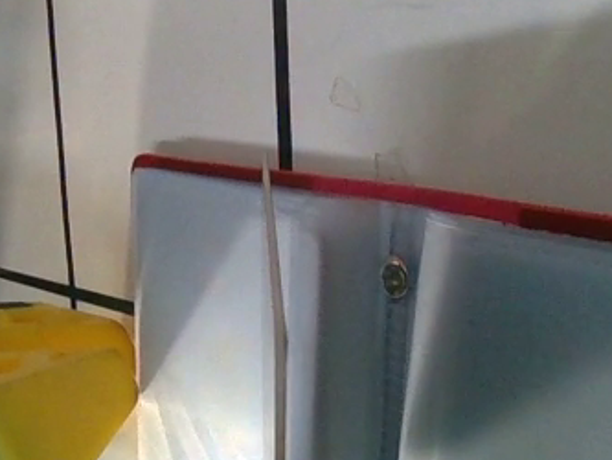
So how far away from us is the surface at (x=140, y=148) in this picture?
A) 15.5in
B) 7.2in
B
So how far away from us is the sleeves near (x=204, y=326) in this picture?
A) 15.8in
B) 9.6in
C) 5.8in
D) 3.5in
C
So how far away from us is the surface at (x=548, y=118) in this picture?
A) 4.1in
B) 12.0in
C) 7.0in
A
